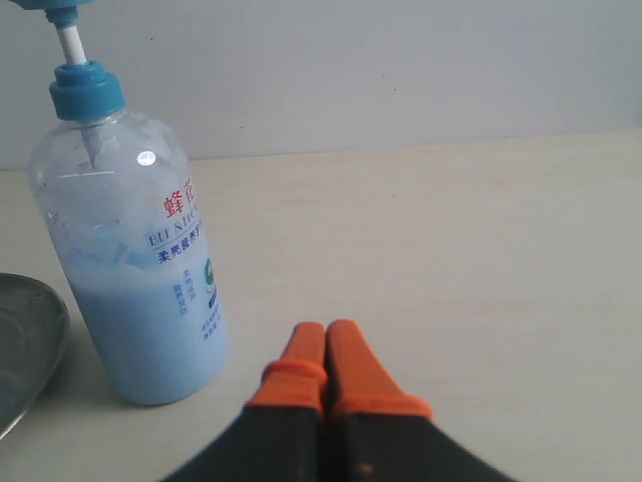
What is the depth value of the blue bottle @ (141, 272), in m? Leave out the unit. 0.287
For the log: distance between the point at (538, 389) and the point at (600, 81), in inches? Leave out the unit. 18.7
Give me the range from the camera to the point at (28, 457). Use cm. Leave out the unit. 31.6
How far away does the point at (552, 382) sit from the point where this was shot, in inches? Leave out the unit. 13.4
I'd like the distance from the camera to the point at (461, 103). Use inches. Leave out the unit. 26.0
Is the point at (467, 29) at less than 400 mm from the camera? No.
